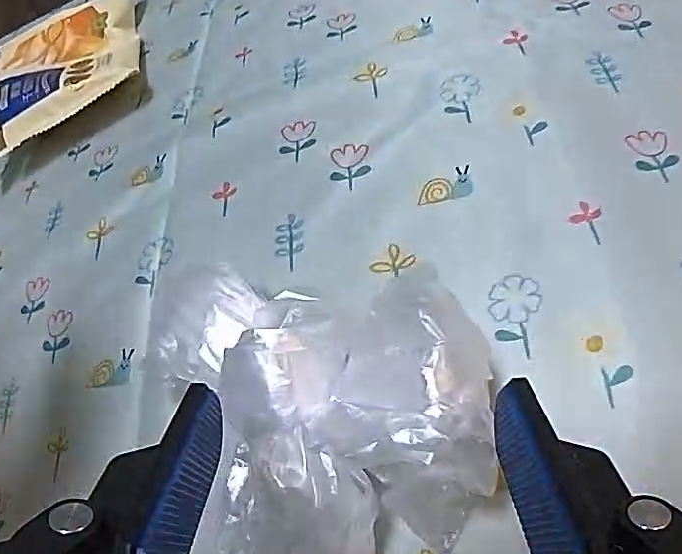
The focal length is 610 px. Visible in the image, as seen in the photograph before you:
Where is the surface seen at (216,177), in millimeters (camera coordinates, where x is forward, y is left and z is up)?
(252, 52, 41)

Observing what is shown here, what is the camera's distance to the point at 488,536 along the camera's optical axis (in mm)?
144

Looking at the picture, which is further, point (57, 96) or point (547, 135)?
point (57, 96)

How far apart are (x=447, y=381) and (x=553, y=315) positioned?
0.163 feet

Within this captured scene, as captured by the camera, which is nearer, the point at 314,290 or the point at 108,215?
the point at 314,290

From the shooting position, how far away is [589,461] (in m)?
0.089

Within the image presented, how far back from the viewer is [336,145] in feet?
0.784

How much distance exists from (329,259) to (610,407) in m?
0.104

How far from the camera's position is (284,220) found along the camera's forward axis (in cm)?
22.6

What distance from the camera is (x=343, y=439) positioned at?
142mm

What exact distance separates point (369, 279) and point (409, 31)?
0.135 meters

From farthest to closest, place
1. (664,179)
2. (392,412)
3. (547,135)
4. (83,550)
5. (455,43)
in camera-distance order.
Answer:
(455,43) > (547,135) > (664,179) > (392,412) > (83,550)

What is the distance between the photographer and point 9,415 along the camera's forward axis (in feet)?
0.724

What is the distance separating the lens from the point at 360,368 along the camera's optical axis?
14.6 cm

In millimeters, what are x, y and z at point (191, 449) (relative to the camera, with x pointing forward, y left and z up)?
(102, 26, -30)

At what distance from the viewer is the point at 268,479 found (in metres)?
0.144

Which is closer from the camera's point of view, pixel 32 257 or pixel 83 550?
pixel 83 550

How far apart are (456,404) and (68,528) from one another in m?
0.091

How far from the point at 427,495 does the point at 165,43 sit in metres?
0.304

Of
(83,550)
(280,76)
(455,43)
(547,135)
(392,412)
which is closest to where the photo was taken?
(83,550)

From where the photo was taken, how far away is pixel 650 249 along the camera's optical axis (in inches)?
6.70

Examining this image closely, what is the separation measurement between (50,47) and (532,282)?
12.88 inches

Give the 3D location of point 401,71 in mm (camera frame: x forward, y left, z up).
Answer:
(251, -26, 87)
